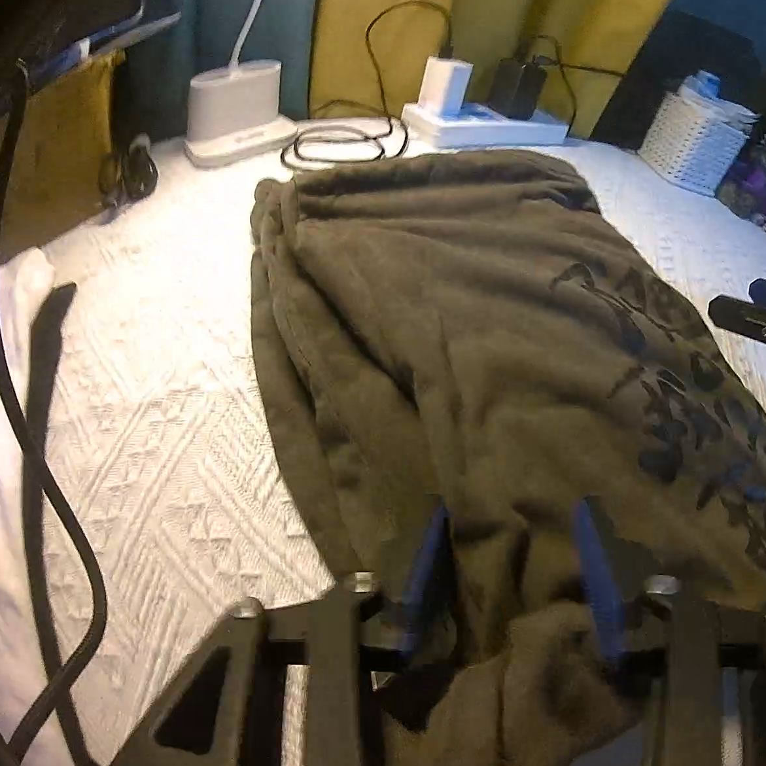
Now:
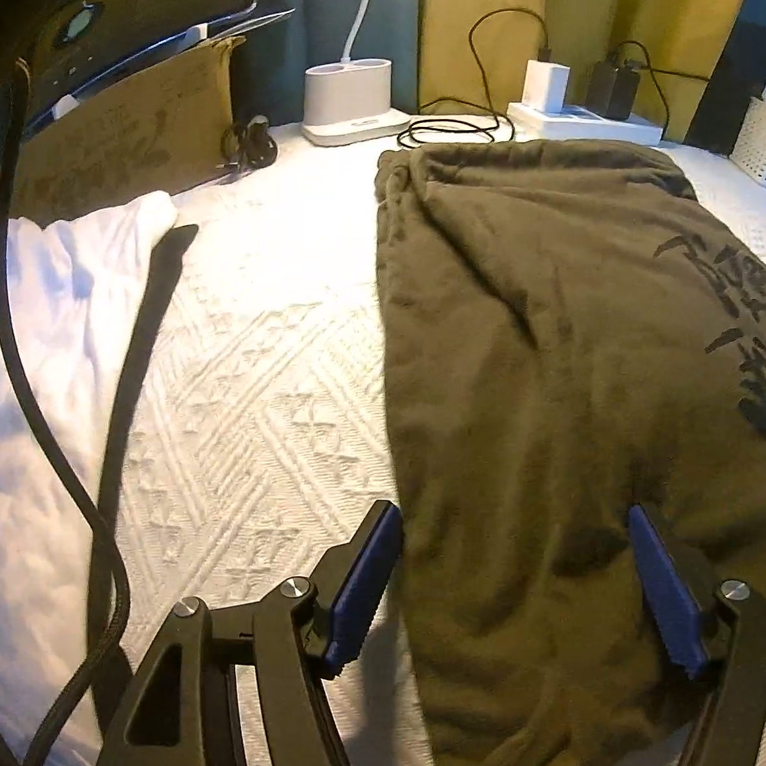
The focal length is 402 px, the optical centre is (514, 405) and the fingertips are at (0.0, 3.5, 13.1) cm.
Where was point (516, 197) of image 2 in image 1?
[398, 231]
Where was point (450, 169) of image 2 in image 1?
[326, 200]
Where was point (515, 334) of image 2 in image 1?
[402, 416]
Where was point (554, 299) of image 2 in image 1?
[441, 365]
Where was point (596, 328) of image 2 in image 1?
[487, 387]
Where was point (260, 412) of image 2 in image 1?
[158, 528]
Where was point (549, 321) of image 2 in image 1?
[439, 402]
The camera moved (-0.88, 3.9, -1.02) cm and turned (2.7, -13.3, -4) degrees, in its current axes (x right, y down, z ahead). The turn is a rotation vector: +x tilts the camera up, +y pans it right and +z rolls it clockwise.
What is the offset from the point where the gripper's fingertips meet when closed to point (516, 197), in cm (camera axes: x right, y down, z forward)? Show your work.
Match in image 1: (398, 231)
Lens distortion: too large to triangulate
Depth ≈ 21.6 cm
Right of the camera ≈ 0.2 cm
Down from the camera ≈ -12.3 cm
Offset = (right, down, depth) - fingertips = (0.2, -12.3, 21.6) - (0.0, 3.5, 13.1) = (0.2, -15.8, 8.5) cm
Would the fingertips close on that exact spot? no
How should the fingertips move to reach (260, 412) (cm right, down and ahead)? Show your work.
Match in image 1: (158, 528)
Lens distortion: too large to triangulate
Depth ≈ 13.4 cm
Right of the camera ≈ -9.9 cm
Down from the camera ≈ 0.3 cm
Offset = (right, down, depth) - fingertips = (-9.9, 0.3, 13.4) - (0.0, 3.5, 13.1) = (-9.9, -3.2, 0.3) cm
Would the fingertips close on that exact spot? no
